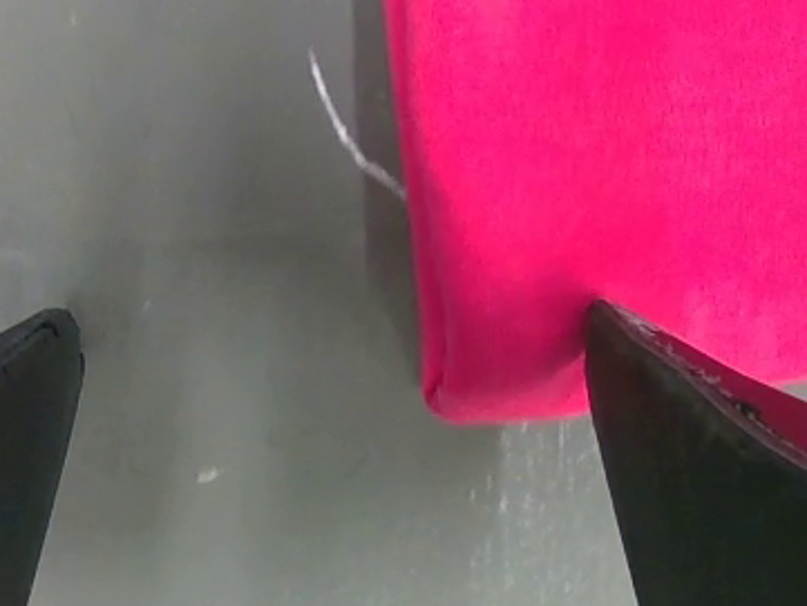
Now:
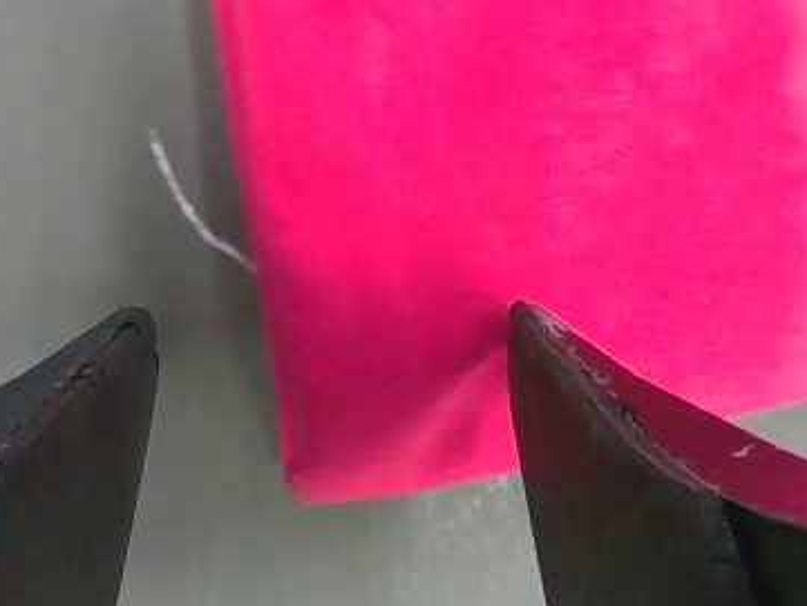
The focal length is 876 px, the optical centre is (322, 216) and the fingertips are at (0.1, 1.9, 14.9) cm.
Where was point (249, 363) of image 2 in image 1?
[392, 284]
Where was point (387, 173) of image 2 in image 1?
[541, 102]
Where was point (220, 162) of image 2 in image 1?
[376, 86]
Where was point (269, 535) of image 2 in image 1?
[405, 454]
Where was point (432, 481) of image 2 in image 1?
[569, 412]
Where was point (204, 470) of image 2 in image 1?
[345, 389]
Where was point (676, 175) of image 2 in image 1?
out of view
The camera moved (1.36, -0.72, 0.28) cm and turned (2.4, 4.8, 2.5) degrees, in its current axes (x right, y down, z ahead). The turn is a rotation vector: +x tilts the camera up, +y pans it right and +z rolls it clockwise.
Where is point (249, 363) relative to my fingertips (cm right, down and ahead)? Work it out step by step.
Match in image 1: (392, 284)
Lens distortion: small
Corrected for the turn = (392, 284) rotated by (-2.4, -4.8, -2.5) degrees = (322, 319)
Parallax in x = 322 - 249 = 73 px
Pixels from centre = 322 - 322 = 0 px
Depth = (focal length * move right - pixels from centre * move ahead) / parallax = (876 * 1.36 - 0 * 0.28) / 73 = (1191.36 - 0) / 73 = 1191.36 / 73 = 16.3 cm
Right of the camera = (x - centre x) * depth / focal length = (249 - 322) * 16.3 / 876 = -1.4 cm
Down from the camera = (y - centre y) * depth / focal length = (363 - 216) * 16.3 / 876 = 2.7 cm
From the fingertips = (right, down, depth) - fingertips = (-1.4, 2.7, 16.3) - (0.1, 1.9, 14.9) = (-1.5, 0.8, 1.4) cm
Would the fingertips close on that exact spot? maybe
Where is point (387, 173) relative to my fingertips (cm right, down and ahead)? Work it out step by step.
Match in image 1: (541, 102)
Lens distortion: small
Corrected for the turn = (541, 102) rotated by (-2.4, -4.8, -2.5) degrees = (459, 133)
Parallax in x = 459 - 387 = 72 px
Pixels from centre = 459 - 322 = 137 px
Depth = (focal length * move right - pixels from centre * move ahead) / parallax = (876 * 1.36 - 137 * 0.28) / 72 = (1191.36 - 38.36) / 72 = 1153 / 72 = 16.0 cm
Right of the camera = (x - centre x) * depth / focal length = (387 - 322) * 16.0 / 876 = 1.2 cm
Down from the camera = (y - centre y) * depth / focal length = (173 - 216) * 16.0 / 876 = -0.8 cm
From the fingertips = (right, down, depth) - fingertips = (1.2, -0.8, 16.0) - (0.1, 1.9, 14.9) = (1.1, -2.7, 1.1) cm
Would the fingertips close on that exact spot? no
